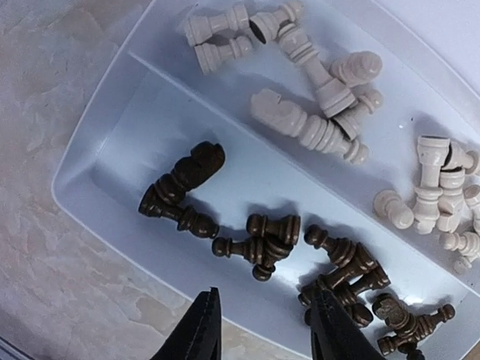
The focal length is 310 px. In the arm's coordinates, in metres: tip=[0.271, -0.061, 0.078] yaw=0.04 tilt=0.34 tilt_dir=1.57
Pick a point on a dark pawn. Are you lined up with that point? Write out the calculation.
Dark pawn: pixel (287, 228)
Going straight down, the gripper lands at: (262, 236)
Offset right in the image: about 0.012 m
Offset up in the image: about 0.005 m
Image right, in the arm's axes = (cos(yaw), sin(yaw)) = (cos(0.04), sin(0.04)) = (0.999, 0.040)
Image up, in the arm's axes = (-sin(yaw), cos(yaw)) = (-0.040, 0.999)
Move = offset right * image right + offset up * image up = 0.012 * (0.999, 0.040) + 0.005 * (-0.040, 0.999) = (0.012, 0.005) m
Goal = tip + move = (0.271, -0.061) + (0.012, 0.005) = (0.283, -0.056) m
Length of the move = sqrt(0.012^2 + 0.005^2) = 0.013 m
Lined up (within 0.02 m)? 0.013 < 0.02, so yes
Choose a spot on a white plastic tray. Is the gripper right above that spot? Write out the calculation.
White plastic tray: pixel (154, 106)
Going straight down, the gripper lands at: (262, 236)
Offset right in the image: about -0.055 m
Offset up in the image: about 0.068 m
Image right, in the arm's axes = (cos(yaw), sin(yaw)) = (cos(0.04), sin(0.04)) = (0.999, 0.040)
Image up, in the arm's axes = (-sin(yaw), cos(yaw)) = (-0.040, 0.999)
Move = offset right * image right + offset up * image up = -0.055 * (0.999, 0.040) + 0.068 * (-0.040, 0.999) = (-0.058, 0.066) m
Goal = tip + move = (0.271, -0.061) + (-0.058, 0.066) = (0.213, 0.005) m
Length of the move = sqrt((-0.058)^2 + 0.066^2) = 0.088 m
Lined up (within 0.02 m)? 0.088 >= 0.02, so no
